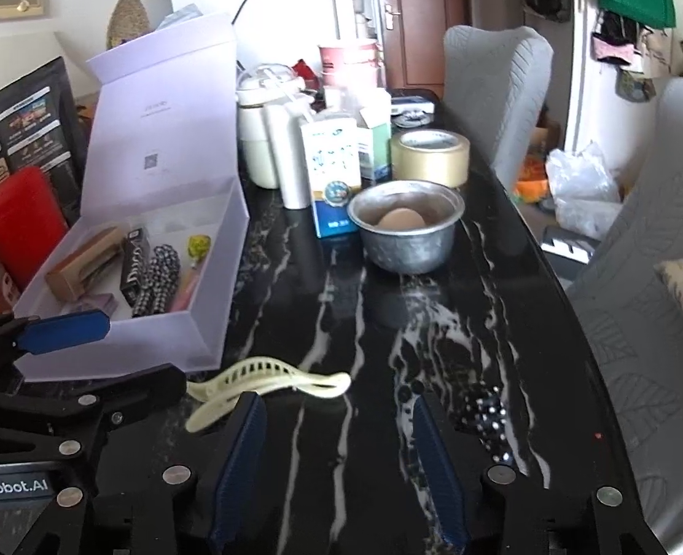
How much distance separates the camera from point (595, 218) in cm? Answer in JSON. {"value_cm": 143.9}
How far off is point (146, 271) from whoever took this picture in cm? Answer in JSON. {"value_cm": 33.7}
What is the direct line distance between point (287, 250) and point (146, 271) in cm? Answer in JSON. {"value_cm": 14.4}
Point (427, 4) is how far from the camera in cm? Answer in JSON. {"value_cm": 295.1}
